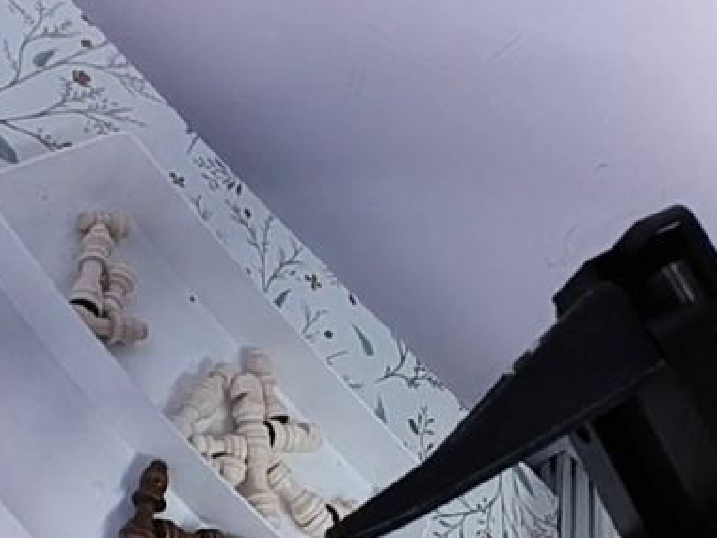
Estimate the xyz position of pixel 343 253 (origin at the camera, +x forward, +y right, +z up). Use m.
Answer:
(0.504, -0.012, 0.013)

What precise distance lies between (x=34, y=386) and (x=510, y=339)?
0.368 m

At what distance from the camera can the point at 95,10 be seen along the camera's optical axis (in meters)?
0.476

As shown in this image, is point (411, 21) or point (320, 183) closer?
point (411, 21)

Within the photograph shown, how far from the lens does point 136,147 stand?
1.092ft

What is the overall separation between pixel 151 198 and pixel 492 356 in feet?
1.000

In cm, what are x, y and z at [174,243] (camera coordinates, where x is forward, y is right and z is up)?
(34.4, -10.1, 1.4)

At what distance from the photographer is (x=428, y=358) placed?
526mm

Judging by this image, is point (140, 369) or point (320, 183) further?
point (320, 183)

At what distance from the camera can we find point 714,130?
396mm

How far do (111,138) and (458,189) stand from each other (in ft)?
0.822

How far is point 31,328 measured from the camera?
26.1 centimetres

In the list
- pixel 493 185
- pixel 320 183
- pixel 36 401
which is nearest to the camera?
pixel 36 401

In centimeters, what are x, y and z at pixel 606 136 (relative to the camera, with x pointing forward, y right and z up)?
(42.0, 17.2, 9.5)

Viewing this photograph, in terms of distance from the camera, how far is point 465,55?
424 millimetres

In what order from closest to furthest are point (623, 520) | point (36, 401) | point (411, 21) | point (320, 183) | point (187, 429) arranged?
point (623, 520)
point (36, 401)
point (187, 429)
point (411, 21)
point (320, 183)

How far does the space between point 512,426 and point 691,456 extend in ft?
0.125

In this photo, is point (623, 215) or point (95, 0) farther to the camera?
point (95, 0)

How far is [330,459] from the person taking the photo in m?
0.344

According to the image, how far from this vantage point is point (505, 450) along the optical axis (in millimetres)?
119

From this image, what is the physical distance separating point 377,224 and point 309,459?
0.212 m

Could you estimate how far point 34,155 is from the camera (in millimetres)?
321

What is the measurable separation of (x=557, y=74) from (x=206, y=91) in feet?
0.863
